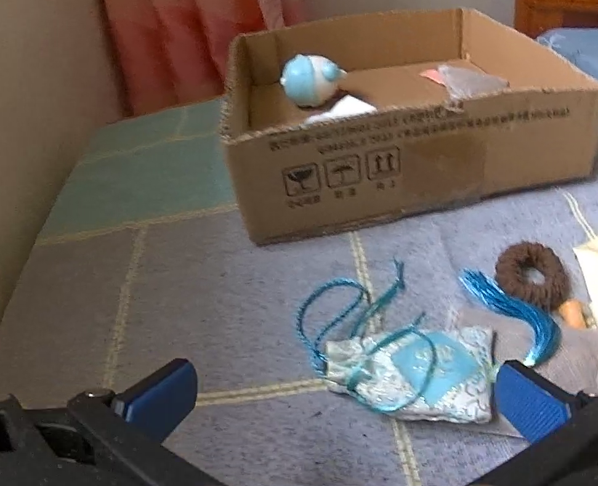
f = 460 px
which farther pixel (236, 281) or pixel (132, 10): pixel (132, 10)
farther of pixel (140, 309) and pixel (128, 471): pixel (140, 309)
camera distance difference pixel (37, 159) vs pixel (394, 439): 0.216 metres
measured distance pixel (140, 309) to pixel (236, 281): 0.062 metres
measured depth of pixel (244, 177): 0.255 metres
